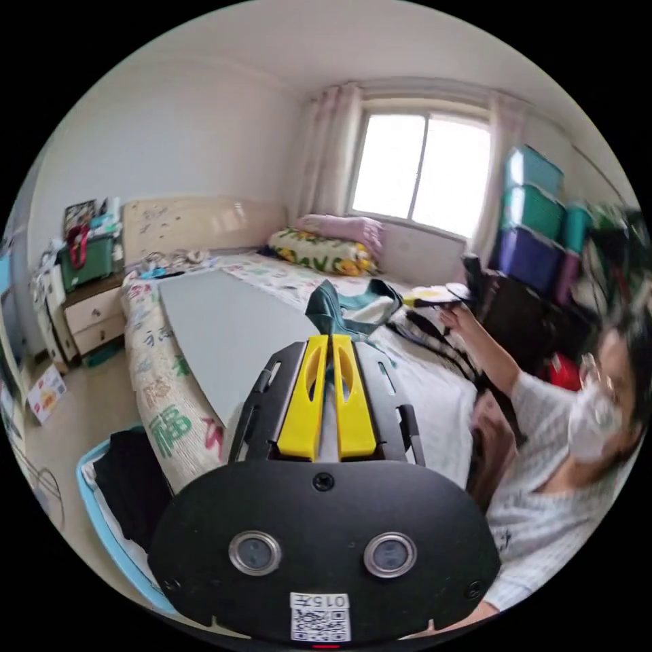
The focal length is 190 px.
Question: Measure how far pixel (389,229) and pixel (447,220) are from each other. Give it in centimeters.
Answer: 76.4 cm.

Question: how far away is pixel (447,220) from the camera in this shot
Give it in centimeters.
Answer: 184.4 cm.

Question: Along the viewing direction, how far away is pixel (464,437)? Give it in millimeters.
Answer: 378 mm.

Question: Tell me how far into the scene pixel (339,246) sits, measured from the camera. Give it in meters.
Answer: 1.793 m.

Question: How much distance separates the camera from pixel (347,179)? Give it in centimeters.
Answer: 219.0 cm.

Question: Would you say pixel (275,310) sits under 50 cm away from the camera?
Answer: No.

